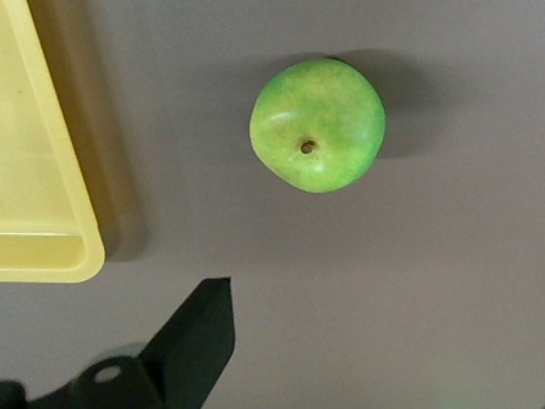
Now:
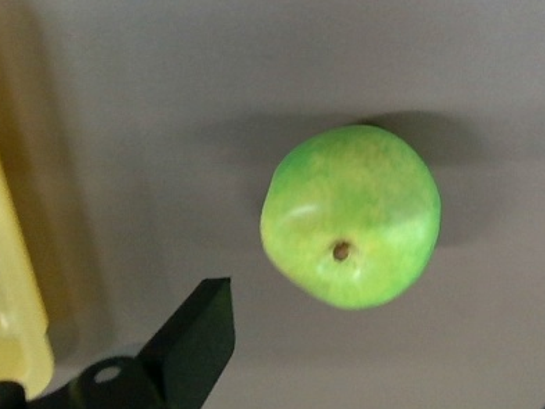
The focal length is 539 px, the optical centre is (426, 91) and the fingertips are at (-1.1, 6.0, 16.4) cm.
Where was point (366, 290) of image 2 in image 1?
[326, 176]
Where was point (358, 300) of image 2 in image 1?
[321, 184]
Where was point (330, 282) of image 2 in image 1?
[300, 169]
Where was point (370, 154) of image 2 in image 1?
[326, 76]
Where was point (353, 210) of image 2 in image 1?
[312, 114]
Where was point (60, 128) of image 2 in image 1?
[101, 69]
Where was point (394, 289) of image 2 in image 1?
[347, 175]
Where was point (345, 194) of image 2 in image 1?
[306, 103]
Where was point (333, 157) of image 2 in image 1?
[298, 78]
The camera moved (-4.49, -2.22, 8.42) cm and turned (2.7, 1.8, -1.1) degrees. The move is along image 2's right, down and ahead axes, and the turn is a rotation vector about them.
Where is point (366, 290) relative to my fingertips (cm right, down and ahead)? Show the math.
In image 1: (326, 176)
Lens distortion: small
Corrected for the turn = (326, 176) rotated by (-2.7, -1.8, 1.1) degrees = (306, 201)
Disparity in y = 201 − 290 = -89 px
Pixels from centre = 201 − 91 = 110 px
Depth = (focal length × move down − pixels from centre × move ahead) ÷ disparity = (539 × (-2.22) − 110 × 8.42) ÷ (-89) = (-1196.58 − 926.2) ÷ (-89) = -2122.78 ÷ (-89) = 23.9 cm
Right of the camera = (x − centre x) × depth ÷ focal length = (366 − 426) × 23.9 ÷ 539 = -2.7 cm
Down from the camera = (y − centre y) × depth ÷ focal length = (290 − 91) × 23.9 ÷ 539 = 8.8 cm
From the fingertips = (right, down, depth) − fingertips = (-2.7, 8.8, 23.9) − (-1.1, 6.0, 16.4) = (-1.6, 2.8, 7.5) cm
Between the fingers? no
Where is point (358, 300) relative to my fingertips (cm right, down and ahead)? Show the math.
In image 1: (321, 184)
Lens distortion: small
Corrected for the turn = (321, 184) rotated by (-2.7, -1.8, 1.1) degrees = (300, 209)
Disparity in y = 209 − 300 = -91 px
Pixels from centre = 209 − 91 = 118 px
Depth = (focal length × move down − pixels from centre × move ahead) ÷ disparity = (539 × (-2.22) − 118 × 8.42) ÷ (-91) = (-1196.58 − 993.56) ÷ (-91) = -2190.14 ÷ (-91) = 24.1 cm
Right of the camera = (x − centre x) × depth ÷ focal length = (358 − 426) × 24.1 ÷ 539 = -3.0 cm
Down from the camera = (y − centre y) × depth ÷ focal length = (300 − 91) × 24.1 ÷ 539 = 9.3 cm
From the fingertips = (right, down, depth) − fingertips = (-3.0, 9.3, 24.1) − (-1.1, 6.0, 16.4) = (-1.9, 3.3, 7.7) cm
Between the fingers? no
